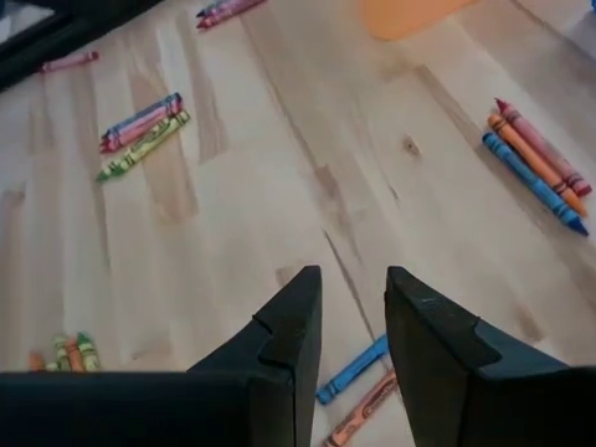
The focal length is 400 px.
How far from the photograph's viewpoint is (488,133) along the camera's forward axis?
0.882 ft

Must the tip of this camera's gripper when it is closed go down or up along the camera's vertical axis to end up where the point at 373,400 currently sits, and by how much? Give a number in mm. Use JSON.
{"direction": "down", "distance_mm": 83}

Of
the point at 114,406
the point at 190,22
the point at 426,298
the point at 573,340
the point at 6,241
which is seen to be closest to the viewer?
the point at 114,406

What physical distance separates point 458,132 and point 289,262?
0.503 ft

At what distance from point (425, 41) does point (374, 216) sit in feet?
0.55

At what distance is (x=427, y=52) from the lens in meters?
0.33

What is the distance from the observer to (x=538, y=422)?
0.04m

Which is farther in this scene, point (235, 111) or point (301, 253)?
point (235, 111)

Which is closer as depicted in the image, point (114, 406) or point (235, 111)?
point (114, 406)

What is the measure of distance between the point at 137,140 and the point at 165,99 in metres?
0.05

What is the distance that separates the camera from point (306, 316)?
7.6cm

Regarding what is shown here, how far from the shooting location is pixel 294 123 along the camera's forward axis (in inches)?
13.46

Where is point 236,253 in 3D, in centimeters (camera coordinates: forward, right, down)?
(30.5, -4.5, 2.3)

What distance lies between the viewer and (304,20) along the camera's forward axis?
1.310 ft

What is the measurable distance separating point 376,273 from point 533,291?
9.2 centimetres

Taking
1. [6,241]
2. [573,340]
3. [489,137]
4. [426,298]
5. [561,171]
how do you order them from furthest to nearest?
[6,241] → [489,137] → [561,171] → [573,340] → [426,298]

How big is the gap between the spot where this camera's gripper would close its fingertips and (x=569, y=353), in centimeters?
16.6

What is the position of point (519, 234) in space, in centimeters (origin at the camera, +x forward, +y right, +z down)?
(23.9, 13.6, 0.6)

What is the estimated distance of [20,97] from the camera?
51.8 centimetres

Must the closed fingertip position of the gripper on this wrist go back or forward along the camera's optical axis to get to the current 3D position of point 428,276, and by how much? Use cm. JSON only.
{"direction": "forward", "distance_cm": 13.9}

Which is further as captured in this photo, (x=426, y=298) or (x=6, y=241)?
(x=6, y=241)

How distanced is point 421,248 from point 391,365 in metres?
0.07

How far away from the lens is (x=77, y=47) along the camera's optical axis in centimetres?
52.4

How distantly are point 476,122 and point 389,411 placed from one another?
0.667 ft

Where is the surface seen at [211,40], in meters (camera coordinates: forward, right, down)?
(0.437, -0.092, -0.197)

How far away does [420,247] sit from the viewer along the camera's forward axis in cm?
25.7

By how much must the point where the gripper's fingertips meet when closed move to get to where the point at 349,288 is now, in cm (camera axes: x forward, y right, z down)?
(15.4, 1.6, 2.5)
